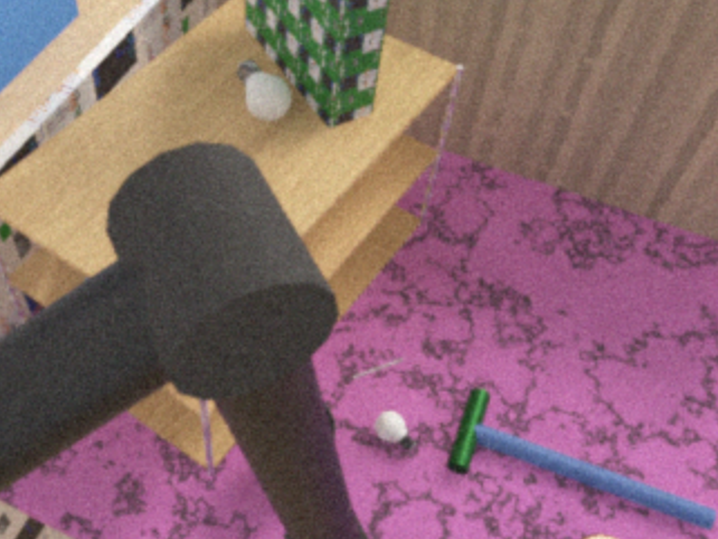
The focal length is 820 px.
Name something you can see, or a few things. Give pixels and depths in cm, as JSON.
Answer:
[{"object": "hammer", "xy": [562, 466], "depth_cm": 100.3}, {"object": "bulb", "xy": [265, 92], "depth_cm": 89.3}]

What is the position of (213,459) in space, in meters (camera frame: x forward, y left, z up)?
(0.973, 0.176, -0.230)

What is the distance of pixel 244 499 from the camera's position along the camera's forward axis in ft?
3.133

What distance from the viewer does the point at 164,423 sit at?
0.994 metres

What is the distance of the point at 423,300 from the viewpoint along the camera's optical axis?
1.158 m

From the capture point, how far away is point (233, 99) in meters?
0.949

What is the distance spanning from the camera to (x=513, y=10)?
3.675 feet

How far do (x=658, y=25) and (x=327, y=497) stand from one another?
0.785 m

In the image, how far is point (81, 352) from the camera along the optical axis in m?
0.324

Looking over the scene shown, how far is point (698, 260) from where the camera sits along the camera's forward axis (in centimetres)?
125.2

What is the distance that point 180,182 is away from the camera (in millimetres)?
331

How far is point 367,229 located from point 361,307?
149mm

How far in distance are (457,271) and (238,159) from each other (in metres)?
0.867

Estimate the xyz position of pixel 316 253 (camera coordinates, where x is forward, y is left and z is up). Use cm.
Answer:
(100.1, 5.3, 1.9)
